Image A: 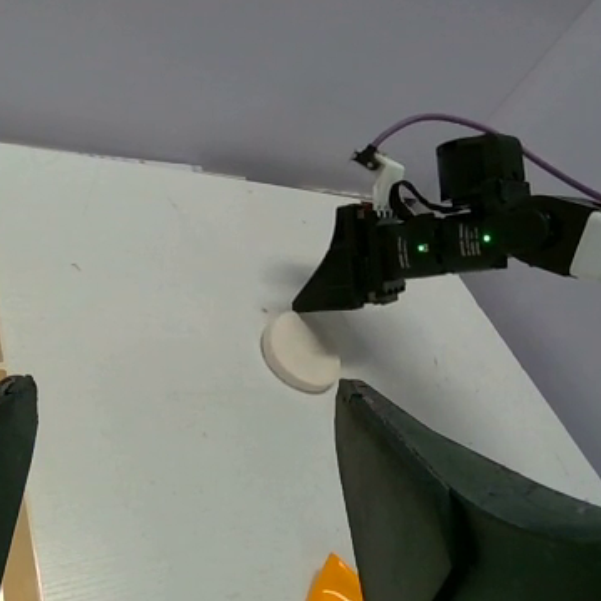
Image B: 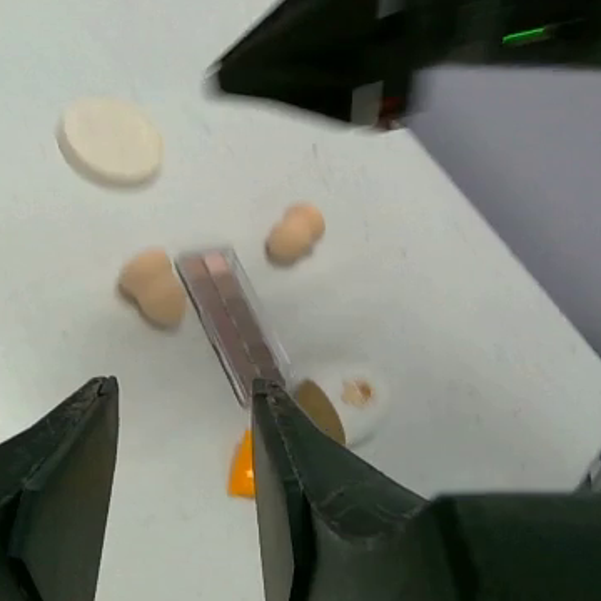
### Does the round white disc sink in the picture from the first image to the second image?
no

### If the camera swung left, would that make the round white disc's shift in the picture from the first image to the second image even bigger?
no

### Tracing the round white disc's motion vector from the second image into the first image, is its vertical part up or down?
down

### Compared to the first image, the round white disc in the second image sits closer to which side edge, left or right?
left

